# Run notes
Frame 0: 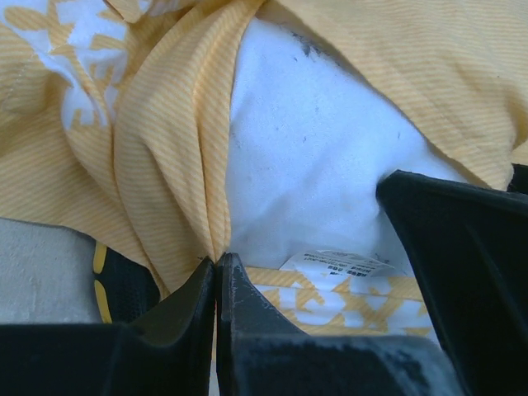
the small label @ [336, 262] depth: 150 mm
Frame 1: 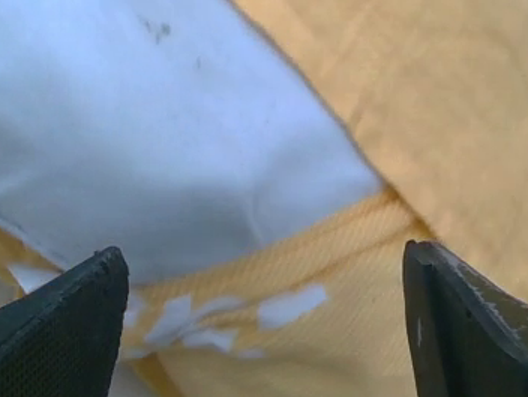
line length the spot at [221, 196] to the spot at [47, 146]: 46 mm
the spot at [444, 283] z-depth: 115 mm
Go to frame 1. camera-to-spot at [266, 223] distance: 185 mm
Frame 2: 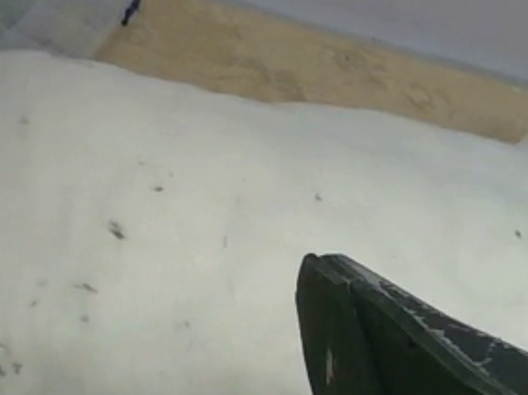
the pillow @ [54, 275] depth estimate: 440 mm
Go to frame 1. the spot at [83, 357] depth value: 116 mm
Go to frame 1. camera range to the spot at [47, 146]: 166 mm
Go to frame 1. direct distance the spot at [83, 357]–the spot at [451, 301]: 64 mm
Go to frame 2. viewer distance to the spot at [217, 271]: 465 mm
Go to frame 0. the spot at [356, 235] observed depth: 144 mm
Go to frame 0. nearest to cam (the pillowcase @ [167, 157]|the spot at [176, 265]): the pillowcase @ [167, 157]
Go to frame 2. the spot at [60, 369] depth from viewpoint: 420 mm
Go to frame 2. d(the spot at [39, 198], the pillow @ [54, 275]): 51 mm
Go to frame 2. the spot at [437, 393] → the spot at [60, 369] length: 354 mm
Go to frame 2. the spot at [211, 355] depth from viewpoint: 443 mm
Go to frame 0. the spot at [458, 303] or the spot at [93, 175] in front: the spot at [458, 303]
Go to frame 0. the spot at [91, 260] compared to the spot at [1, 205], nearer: the spot at [1, 205]
